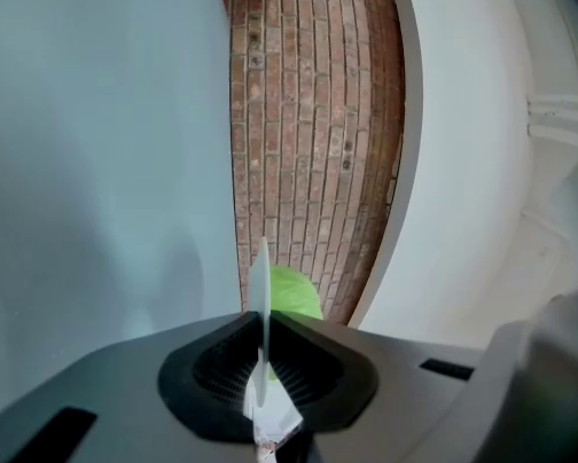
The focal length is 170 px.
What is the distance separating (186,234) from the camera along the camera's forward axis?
0.23 metres

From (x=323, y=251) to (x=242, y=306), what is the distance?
510mm

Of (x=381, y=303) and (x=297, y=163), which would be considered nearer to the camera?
(x=297, y=163)

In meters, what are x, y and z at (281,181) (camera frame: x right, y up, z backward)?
(-0.025, 0.183, -0.618)

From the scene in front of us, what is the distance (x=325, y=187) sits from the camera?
65.6cm

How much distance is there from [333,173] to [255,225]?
36.2cm

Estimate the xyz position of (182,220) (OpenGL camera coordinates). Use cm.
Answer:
(-15.1, 1.6, -21.7)

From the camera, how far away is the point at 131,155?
0.338 ft

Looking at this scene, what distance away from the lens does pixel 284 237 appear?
0.72 meters

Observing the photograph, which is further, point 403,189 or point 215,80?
point 403,189

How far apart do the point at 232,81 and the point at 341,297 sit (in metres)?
1.11

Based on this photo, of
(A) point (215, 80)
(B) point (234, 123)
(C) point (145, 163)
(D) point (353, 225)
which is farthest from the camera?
(D) point (353, 225)

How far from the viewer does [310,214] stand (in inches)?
27.35

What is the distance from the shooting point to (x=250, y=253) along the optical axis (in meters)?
0.73

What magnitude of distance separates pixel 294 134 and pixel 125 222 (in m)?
0.58

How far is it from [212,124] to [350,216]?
615mm

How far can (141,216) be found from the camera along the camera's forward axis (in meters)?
0.13

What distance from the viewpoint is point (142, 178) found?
124mm

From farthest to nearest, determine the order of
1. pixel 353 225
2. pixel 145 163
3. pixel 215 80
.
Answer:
pixel 353 225
pixel 215 80
pixel 145 163

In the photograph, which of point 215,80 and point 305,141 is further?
point 305,141

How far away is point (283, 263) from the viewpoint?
776 mm

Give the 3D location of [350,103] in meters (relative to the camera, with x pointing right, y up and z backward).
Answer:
(0.235, 0.458, -0.534)

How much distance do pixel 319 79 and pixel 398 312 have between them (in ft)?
3.96
